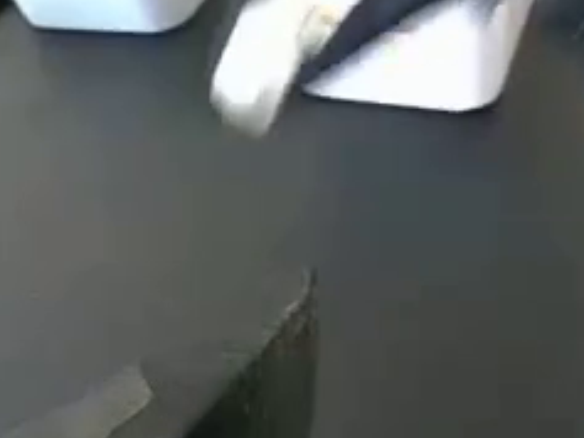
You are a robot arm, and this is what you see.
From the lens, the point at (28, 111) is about 0.505 m away.
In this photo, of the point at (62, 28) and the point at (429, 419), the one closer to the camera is the point at (429, 419).
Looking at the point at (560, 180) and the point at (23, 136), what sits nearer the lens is the point at (560, 180).
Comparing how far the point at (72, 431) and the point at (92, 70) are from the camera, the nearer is the point at (72, 431).
